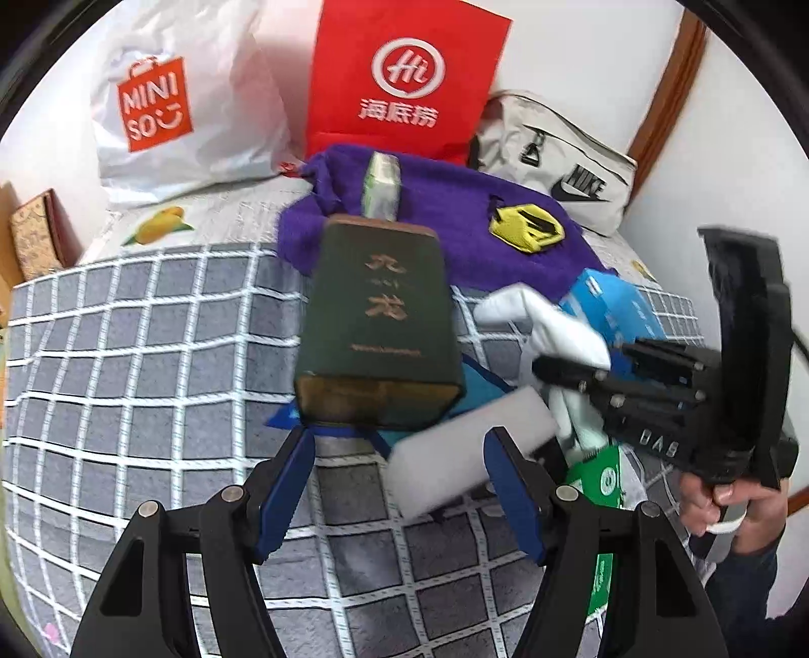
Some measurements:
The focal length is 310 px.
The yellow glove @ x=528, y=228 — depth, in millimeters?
331
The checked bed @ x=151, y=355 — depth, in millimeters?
163
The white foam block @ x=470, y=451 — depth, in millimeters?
124
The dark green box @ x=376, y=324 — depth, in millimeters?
143
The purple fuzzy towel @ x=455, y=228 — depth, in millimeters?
314
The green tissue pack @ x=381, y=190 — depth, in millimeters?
244
